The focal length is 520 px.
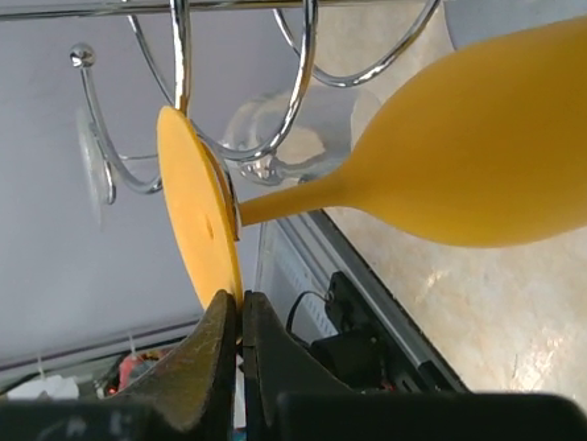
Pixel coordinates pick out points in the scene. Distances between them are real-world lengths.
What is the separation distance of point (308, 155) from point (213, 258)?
197 mm

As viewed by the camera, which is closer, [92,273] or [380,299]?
[380,299]

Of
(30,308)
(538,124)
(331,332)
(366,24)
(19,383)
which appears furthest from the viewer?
(19,383)

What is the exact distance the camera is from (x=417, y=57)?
416 millimetres

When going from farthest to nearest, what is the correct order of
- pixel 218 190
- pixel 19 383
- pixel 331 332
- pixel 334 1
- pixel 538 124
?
pixel 19 383, pixel 331 332, pixel 334 1, pixel 538 124, pixel 218 190

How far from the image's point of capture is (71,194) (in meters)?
0.63

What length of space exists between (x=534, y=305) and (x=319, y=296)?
303 mm

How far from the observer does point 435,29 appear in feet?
1.28

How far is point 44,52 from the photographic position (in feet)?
1.69

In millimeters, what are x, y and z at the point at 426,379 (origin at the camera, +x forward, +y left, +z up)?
(478, -121, -145)

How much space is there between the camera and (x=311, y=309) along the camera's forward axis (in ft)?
2.20

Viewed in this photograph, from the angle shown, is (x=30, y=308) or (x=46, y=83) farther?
(x=30, y=308)

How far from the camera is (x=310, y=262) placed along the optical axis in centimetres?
66.1

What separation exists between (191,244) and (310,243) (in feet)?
1.59

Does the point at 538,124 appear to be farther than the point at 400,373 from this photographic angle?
No

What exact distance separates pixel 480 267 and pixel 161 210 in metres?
0.45

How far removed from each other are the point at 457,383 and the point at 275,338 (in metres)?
0.39

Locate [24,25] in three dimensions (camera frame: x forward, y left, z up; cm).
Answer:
(49.4, 26.6, 19.3)

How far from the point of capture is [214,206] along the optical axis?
13.6cm

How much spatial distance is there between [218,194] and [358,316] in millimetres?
448

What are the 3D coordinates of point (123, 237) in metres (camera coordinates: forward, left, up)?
(0.699, 0.235, -0.023)

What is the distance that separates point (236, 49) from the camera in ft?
2.00

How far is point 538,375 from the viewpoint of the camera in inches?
14.34
